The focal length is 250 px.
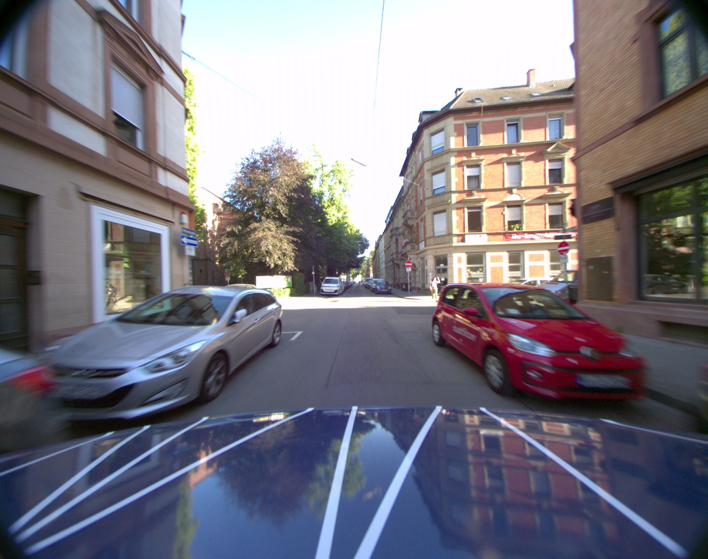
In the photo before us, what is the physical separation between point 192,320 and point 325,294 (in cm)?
2012

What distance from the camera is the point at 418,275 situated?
83.8ft

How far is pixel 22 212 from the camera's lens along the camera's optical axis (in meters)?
4.42

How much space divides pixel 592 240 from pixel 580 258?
53cm

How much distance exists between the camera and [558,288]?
11.2 meters

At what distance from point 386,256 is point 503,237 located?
1333 inches

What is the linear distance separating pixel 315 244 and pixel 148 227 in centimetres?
2142

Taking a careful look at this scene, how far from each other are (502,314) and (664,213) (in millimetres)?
7608

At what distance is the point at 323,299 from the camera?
22.2 m

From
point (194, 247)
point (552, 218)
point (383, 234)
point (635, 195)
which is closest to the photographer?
point (635, 195)

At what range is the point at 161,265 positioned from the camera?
7.29 metres

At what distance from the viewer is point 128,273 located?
23.6ft

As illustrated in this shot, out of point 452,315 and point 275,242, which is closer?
point 452,315

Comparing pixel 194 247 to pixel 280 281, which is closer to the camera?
pixel 194 247

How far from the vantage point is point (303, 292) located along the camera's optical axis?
25.5 m

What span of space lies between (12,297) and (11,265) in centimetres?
55

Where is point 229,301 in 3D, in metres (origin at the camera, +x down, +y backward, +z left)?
(0.35, -4.50, 2.29)

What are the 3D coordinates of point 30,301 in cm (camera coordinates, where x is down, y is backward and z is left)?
(34, -446, 583)

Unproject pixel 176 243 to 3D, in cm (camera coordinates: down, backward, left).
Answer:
(-123, -779, 559)

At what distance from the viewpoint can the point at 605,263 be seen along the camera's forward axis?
617cm

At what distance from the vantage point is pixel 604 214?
6162 millimetres

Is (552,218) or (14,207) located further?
(552,218)

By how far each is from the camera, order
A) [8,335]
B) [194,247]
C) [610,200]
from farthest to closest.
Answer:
[194,247] → [610,200] → [8,335]
